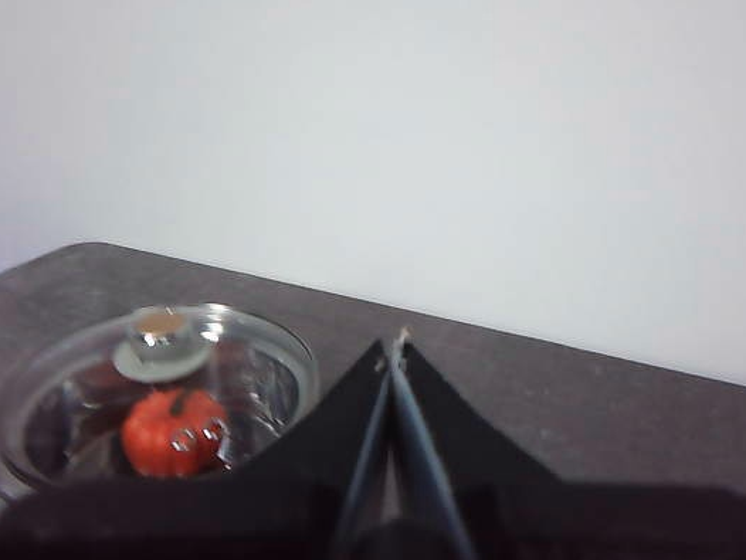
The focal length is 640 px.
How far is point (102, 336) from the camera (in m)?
0.577
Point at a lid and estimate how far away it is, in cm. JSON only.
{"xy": [111, 426], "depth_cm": 57.6}
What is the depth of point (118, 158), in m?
1.028
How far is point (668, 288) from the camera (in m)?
0.771
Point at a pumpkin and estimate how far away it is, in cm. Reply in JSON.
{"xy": [173, 427], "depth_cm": 51.0}
